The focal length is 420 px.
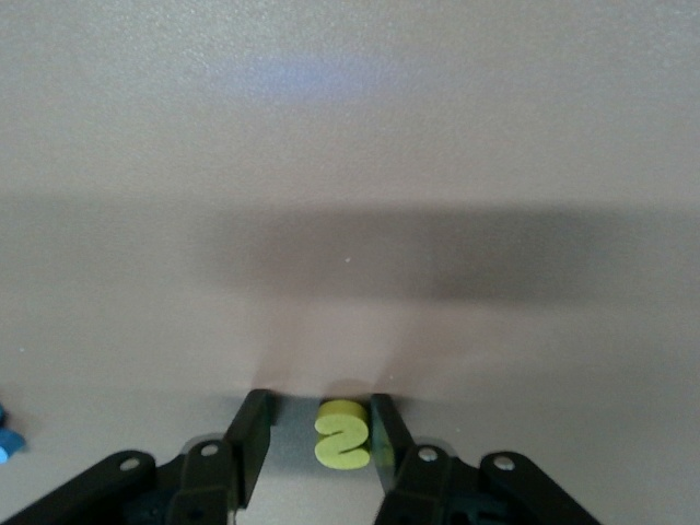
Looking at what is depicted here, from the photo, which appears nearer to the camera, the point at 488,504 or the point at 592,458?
the point at 488,504

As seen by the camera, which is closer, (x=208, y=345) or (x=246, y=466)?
(x=246, y=466)

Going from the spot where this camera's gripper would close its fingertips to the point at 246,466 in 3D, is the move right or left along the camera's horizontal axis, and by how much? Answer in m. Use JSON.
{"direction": "left", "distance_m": 0.021}

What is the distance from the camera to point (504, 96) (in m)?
0.12

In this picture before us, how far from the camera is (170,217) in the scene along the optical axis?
0.14 meters

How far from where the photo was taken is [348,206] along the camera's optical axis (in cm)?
13.3

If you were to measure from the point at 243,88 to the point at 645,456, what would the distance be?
18.7cm

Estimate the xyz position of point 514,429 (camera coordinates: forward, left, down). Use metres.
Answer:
(0.153, -0.059, 0.060)

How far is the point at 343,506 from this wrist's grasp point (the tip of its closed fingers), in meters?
0.04

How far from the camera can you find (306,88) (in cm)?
12.4

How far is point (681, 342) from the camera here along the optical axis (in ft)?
0.46

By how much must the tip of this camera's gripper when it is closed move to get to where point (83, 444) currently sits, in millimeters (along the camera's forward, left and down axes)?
(3, 96, 12)

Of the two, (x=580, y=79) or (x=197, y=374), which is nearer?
(x=580, y=79)

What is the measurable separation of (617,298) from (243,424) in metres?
0.13

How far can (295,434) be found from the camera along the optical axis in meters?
0.16

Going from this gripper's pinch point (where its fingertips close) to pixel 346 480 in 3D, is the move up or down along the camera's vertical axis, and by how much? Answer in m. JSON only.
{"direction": "down", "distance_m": 0.025}

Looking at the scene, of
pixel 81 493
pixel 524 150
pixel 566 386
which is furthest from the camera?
pixel 566 386

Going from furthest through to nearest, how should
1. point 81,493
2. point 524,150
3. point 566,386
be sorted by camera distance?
1. point 566,386
2. point 524,150
3. point 81,493

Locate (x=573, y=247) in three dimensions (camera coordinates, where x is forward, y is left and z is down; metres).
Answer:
(0.132, -0.069, -0.005)

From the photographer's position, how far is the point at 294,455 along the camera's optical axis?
0.16 m

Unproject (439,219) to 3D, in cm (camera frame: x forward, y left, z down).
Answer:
(13.2, -2.7, -1.4)

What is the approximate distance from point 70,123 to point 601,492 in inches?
8.89

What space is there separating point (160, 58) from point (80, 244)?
67 millimetres

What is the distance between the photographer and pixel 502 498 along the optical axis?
0.320ft

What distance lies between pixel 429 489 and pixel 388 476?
0.02 m

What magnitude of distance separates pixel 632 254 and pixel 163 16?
158 millimetres

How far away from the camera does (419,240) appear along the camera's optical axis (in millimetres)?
135
